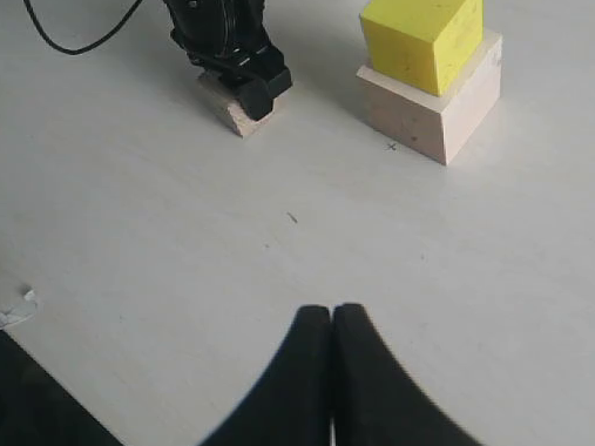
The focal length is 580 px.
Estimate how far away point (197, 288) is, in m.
0.486
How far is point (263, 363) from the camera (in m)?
0.444
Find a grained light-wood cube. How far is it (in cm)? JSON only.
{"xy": [432, 124], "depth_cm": 43.8}
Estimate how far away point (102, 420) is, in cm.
45.3
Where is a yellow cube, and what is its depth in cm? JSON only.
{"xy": [421, 21], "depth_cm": 37.9}
